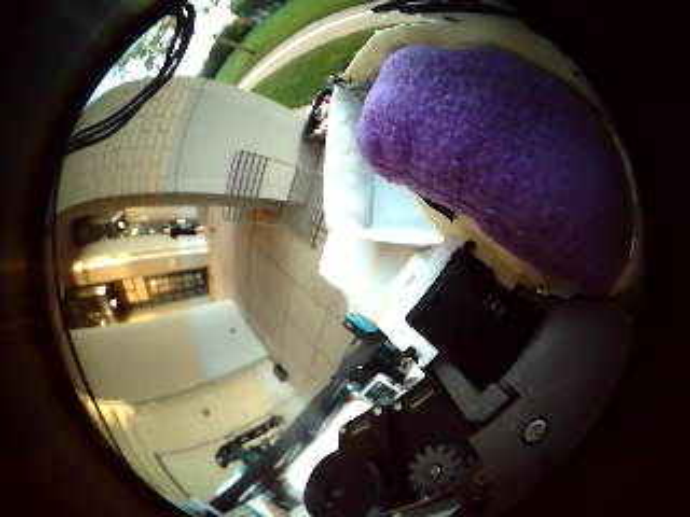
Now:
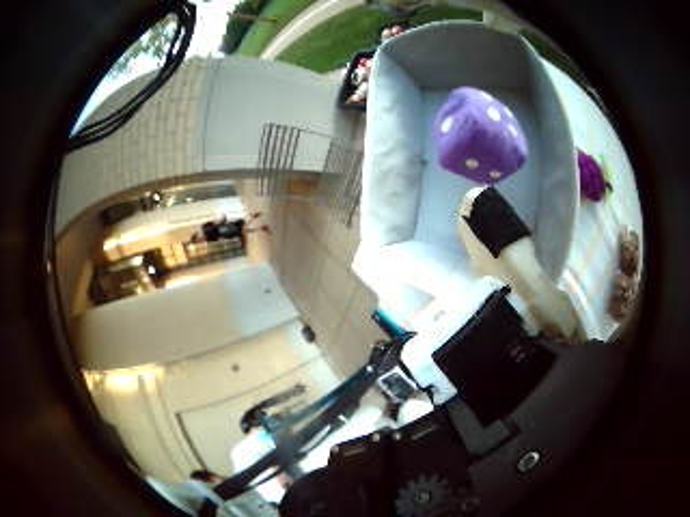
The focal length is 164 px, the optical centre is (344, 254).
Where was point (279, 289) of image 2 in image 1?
[245, 327]
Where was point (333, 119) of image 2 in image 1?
[298, 151]
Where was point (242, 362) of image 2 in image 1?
[212, 406]
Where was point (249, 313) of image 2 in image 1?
[214, 353]
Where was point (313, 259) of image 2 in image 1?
[279, 291]
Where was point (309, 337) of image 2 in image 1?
[281, 376]
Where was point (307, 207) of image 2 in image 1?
[271, 240]
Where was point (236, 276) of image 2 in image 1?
[200, 314]
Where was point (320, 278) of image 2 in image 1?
[287, 311]
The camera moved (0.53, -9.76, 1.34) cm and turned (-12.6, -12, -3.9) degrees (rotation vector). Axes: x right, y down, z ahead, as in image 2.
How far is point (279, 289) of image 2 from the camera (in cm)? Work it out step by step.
Same point in image 1: (245, 327)
Lens distortion: too large to triangulate
Depth ≈ 362.3 cm
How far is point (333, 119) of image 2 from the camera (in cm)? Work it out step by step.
Same point in image 1: (298, 151)
Lens distortion: too large to triangulate
Depth ≈ 108.5 cm
